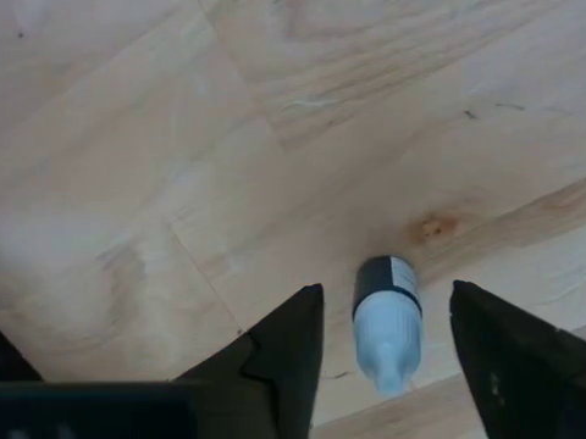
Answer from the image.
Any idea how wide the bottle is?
1.7 cm
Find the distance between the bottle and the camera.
9.7 cm
